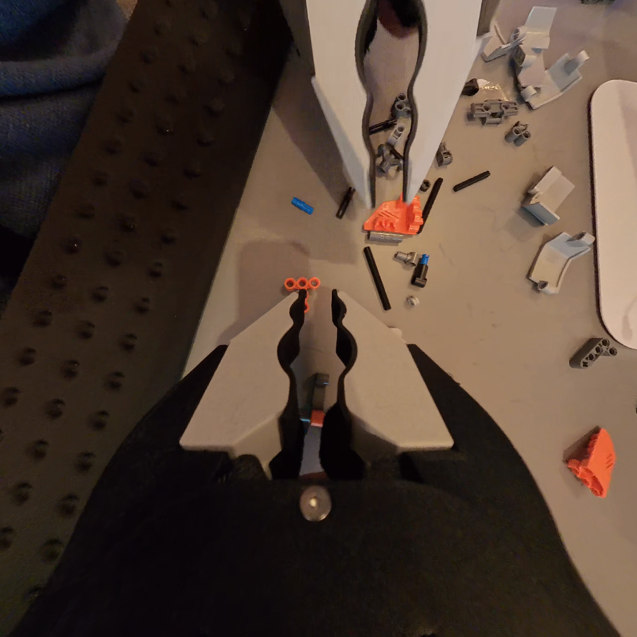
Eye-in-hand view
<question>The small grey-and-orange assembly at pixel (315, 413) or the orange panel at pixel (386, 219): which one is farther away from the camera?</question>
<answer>orange panel</answer>
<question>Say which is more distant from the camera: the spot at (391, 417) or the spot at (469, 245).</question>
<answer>spot at (469, 245)</answer>
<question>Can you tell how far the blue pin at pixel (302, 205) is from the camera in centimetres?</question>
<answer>18.6</answer>
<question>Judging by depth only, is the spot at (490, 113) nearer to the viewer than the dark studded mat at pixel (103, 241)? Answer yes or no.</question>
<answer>No</answer>
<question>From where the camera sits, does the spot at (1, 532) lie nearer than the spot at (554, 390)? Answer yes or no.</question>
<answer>Yes</answer>
